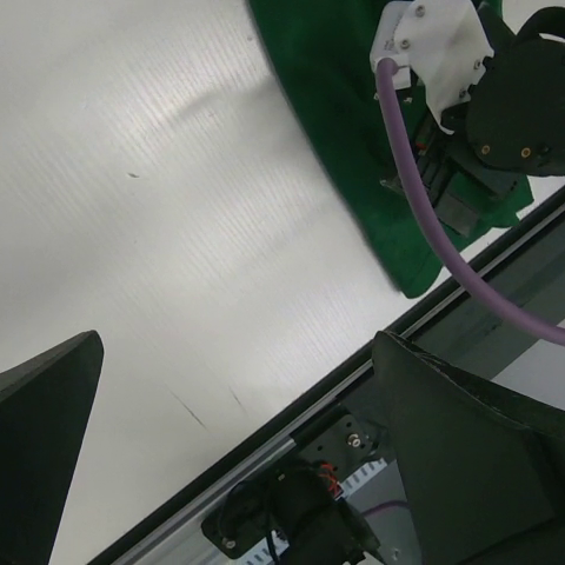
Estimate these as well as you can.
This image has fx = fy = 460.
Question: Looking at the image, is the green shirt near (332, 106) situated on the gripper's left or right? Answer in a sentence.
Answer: To line up with the green shirt near (332, 106), the gripper must shift right.

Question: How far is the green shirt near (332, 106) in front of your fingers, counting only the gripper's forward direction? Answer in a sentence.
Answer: Along the gripper's pointing direction, the green shirt near (332, 106) lies ahead of the fingertips by 11 inches.

